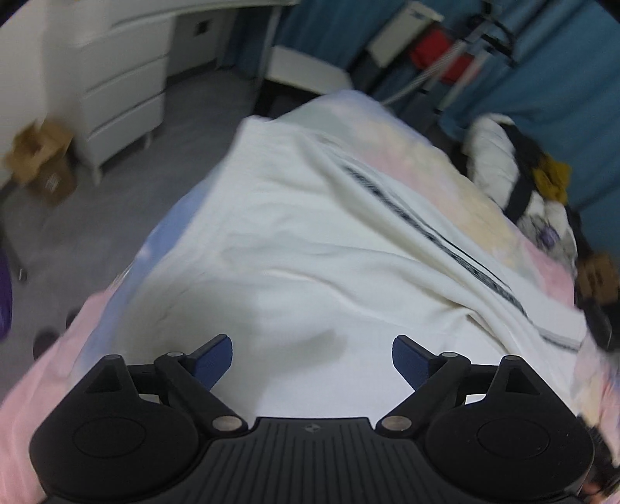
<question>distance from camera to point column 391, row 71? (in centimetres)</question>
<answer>about 94.5 centimetres</answer>
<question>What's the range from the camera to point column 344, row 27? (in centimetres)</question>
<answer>about 116.6 centimetres</answer>
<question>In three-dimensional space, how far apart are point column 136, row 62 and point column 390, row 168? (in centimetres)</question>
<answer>about 93.5 centimetres</answer>
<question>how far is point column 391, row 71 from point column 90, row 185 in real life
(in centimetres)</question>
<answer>about 133.0 centimetres</answer>
